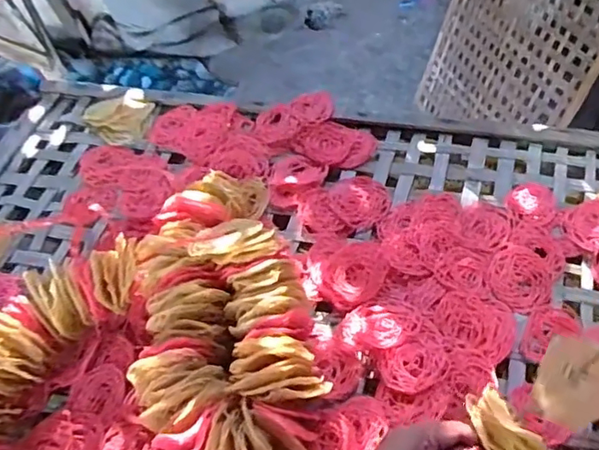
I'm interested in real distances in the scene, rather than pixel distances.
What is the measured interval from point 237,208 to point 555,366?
0.366 metres

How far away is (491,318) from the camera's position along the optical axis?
1.678ft

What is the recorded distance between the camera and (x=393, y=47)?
215.5 cm

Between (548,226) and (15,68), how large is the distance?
78.32 inches

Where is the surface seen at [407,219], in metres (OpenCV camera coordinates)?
(0.124, -0.006, 0.611)

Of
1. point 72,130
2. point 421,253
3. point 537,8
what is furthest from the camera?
point 537,8

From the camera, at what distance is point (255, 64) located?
2339mm

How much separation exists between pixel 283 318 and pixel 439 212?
0.221 meters

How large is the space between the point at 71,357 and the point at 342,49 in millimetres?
1844

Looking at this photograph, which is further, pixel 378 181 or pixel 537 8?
pixel 537 8

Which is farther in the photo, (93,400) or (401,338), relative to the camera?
(93,400)

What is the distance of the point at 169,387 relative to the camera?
1.628 ft

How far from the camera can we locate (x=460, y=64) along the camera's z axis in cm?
171.8

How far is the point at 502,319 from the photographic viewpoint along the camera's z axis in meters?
0.518

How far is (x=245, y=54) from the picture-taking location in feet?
7.743

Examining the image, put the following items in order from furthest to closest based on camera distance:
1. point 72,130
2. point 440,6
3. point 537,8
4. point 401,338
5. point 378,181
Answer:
point 440,6, point 537,8, point 72,130, point 378,181, point 401,338

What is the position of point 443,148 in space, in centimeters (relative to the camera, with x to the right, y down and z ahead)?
(18.5, -9.7, 68.4)

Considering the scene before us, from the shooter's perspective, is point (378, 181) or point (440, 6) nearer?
point (378, 181)

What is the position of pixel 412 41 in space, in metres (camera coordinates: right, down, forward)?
(0.453, -0.720, 2.155)

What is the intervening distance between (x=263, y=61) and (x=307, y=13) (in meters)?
0.287

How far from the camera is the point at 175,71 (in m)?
2.263

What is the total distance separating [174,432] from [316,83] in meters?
1.814

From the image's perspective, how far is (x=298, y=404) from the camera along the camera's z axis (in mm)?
529
